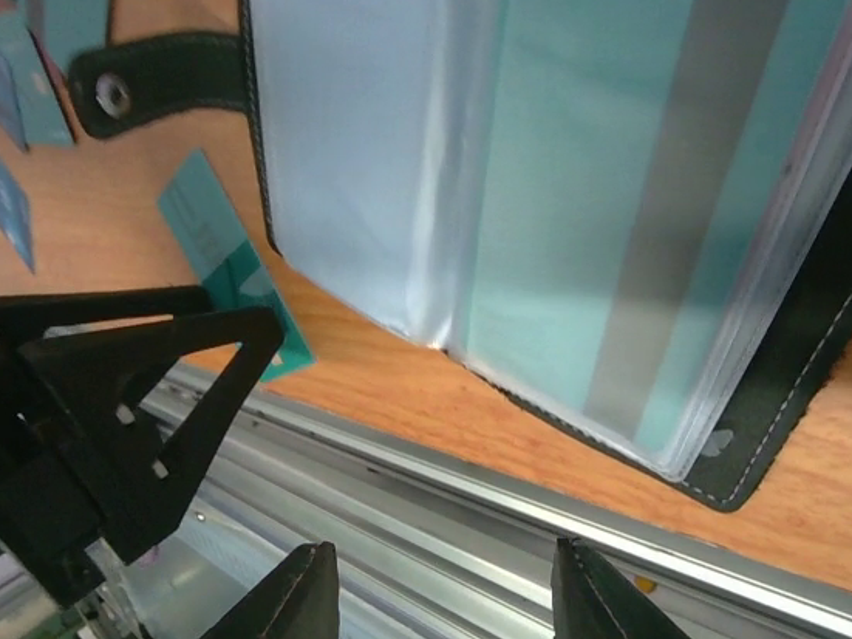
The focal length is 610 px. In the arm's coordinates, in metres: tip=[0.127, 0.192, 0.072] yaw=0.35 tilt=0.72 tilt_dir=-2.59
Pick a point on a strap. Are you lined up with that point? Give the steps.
Strap: pixel (124, 85)
Spot straight below the gripper: (611, 411)
Error right in the picture ≈ -0.131 m
Error up in the picture ≈ 0.054 m
Picture right, in the arm's axes = (cos(yaw), sin(yaw)) = (cos(0.35), sin(0.35)) = (0.939, 0.343)
Picture up, in the arm's axes = (-sin(yaw), cos(yaw)) = (-0.343, 0.939)
Move = error right · picture right + error up · picture up = -0.131 · (0.939, 0.343) + 0.054 · (-0.343, 0.939) = (-0.142, 0.006) m
Goal = tip + move = (0.127, 0.192) + (-0.142, 0.006) = (-0.015, 0.198) m
Distance to move = √((-0.142)² + 0.006²) = 0.142 m
Lined up (within 0.02 m)? 0.142 ≥ 0.02, so no
